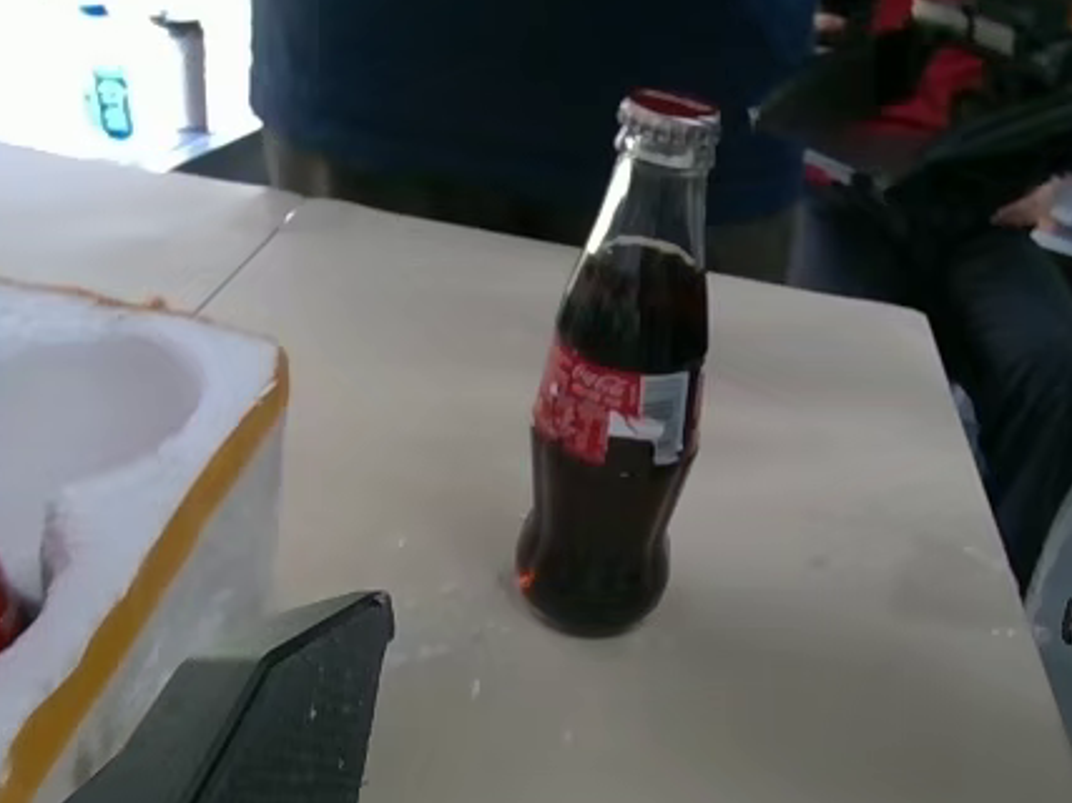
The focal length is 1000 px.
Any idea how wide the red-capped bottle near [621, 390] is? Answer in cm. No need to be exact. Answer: 5 cm
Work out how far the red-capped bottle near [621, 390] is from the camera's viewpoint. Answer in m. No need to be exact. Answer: 0.30 m
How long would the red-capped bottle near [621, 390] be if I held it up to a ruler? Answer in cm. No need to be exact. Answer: 17 cm
